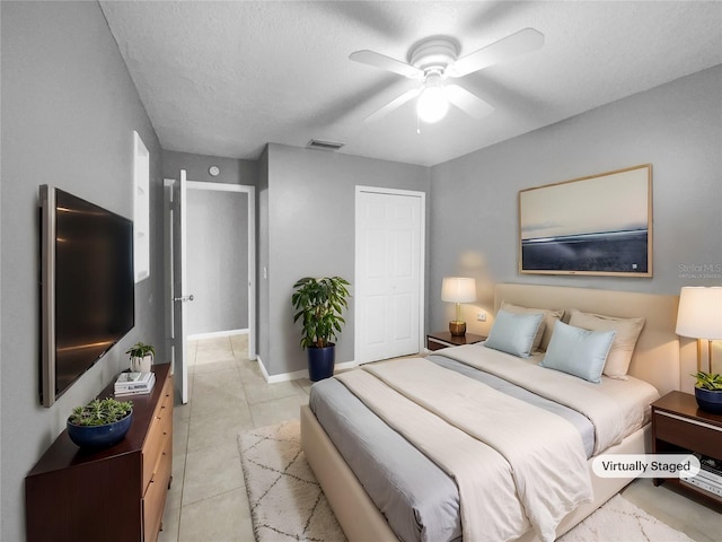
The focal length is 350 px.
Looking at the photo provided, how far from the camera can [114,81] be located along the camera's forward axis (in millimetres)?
1992

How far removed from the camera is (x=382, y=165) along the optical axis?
455 cm

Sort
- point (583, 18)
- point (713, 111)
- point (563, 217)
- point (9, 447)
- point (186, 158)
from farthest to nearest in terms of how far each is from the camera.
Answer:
point (186, 158), point (563, 217), point (713, 111), point (583, 18), point (9, 447)

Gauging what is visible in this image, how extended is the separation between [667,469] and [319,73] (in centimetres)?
339

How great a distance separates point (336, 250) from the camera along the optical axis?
4250 millimetres

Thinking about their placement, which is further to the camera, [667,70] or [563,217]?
[563,217]

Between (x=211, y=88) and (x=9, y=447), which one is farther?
(x=211, y=88)

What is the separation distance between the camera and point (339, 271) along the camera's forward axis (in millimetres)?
4270

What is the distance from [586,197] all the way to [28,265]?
11.9 feet

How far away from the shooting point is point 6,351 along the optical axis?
95cm

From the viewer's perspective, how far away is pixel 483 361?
278 cm

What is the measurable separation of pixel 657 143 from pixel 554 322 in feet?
5.08

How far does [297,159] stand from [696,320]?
3680mm

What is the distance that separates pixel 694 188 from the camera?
2408 mm

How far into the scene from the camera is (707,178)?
235 cm

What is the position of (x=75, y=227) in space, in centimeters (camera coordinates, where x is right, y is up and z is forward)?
(-105, 16, 128)

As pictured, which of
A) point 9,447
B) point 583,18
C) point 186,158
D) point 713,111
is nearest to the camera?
point 9,447

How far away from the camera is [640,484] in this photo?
2215mm

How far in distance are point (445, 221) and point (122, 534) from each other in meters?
4.24

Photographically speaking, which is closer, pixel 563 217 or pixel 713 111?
pixel 713 111

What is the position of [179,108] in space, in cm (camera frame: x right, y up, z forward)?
(-151, 135, 291)

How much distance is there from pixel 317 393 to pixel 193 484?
951 mm

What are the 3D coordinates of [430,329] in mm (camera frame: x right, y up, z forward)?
(983, -823, 4922)
